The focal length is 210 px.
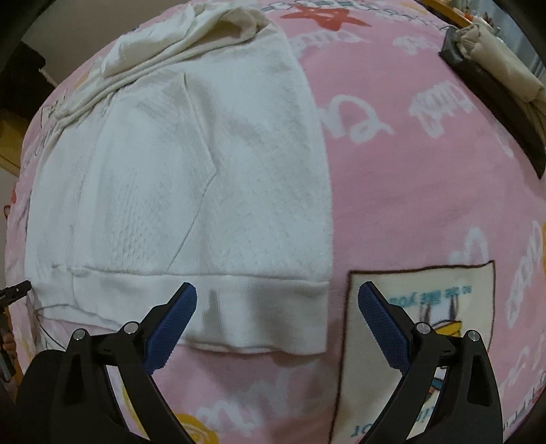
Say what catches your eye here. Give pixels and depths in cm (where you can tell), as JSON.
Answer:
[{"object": "pink bed cover", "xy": [410, 178], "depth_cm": 14.2}, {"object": "dark board", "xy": [493, 88]}, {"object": "white hooded sweatshirt", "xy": [191, 178], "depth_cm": 16.1}]

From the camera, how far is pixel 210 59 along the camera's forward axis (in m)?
0.21

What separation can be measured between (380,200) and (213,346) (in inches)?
6.44

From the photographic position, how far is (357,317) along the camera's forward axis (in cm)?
12.6

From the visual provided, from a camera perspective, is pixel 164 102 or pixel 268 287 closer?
pixel 268 287

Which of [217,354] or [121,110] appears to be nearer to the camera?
[217,354]

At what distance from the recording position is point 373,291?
0.10m

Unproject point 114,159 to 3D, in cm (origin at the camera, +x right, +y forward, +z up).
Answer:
(-18.9, 18.1, 7.9)

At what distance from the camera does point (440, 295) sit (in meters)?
0.12

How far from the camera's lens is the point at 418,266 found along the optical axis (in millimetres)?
128

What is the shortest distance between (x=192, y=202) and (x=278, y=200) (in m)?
0.07

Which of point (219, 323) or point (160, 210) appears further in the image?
point (160, 210)

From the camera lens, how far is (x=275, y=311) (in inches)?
5.10

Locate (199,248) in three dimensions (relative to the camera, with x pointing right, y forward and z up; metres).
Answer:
(-0.055, 0.145, -0.016)

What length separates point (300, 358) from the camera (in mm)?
124

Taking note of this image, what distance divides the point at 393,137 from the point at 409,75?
0.427ft

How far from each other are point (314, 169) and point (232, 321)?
0.403ft

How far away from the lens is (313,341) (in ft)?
0.41
